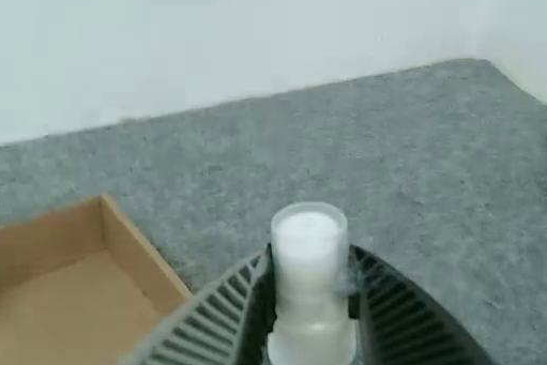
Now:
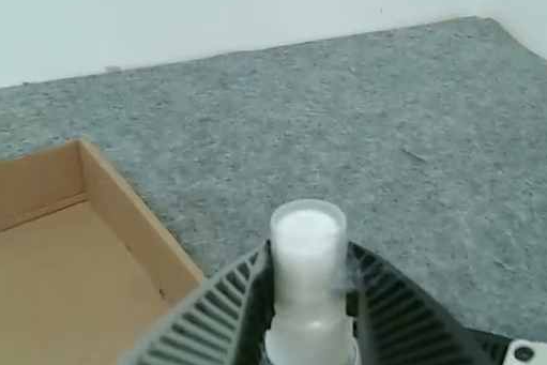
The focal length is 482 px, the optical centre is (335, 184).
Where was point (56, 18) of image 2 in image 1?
[77, 76]
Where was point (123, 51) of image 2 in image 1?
[138, 102]
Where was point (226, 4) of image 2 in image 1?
[233, 57]
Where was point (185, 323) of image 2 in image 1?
on the gripper
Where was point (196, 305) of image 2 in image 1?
on the gripper
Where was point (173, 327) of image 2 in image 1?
on the gripper
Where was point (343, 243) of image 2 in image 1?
moved
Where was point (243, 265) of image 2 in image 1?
on the gripper
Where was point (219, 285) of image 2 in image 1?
on the gripper
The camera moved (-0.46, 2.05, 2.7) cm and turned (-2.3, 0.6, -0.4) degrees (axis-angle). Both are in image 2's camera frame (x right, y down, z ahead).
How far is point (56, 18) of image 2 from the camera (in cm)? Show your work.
In image 1: (77, 76)
Lens distortion: small
Corrected for the turn = (77, 76) rotated by (2.3, -0.6, 0.4) degrees = (69, 53)
Disparity in y = 53 - 18 = 35 px
Pixels from centre = 53 - 184 = -131 px
Depth = (focal length * move down - pixels from centre * move ahead) / disparity = (482 * 2.05 - (-131) * 2.7) / 35 = (988.1 - (-353.7)) / 35 = 1341.8 / 35 = 38.3 cm
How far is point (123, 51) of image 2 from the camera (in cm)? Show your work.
In image 1: (138, 102)
Lens distortion: small
Corrected for the turn = (138, 102) rotated by (2.3, -0.6, 0.4) degrees = (131, 80)
Disparity in y = 80 - 51 = 29 px
Pixels from centre = 80 - 184 = -104 px
Depth = (focal length * move down - pixels from centre * move ahead) / disparity = (482 * 2.05 - (-104) * 2.7) / 29 = (988.1 - (-280.8)) / 29 = 1268.9 / 29 = 43.8 cm
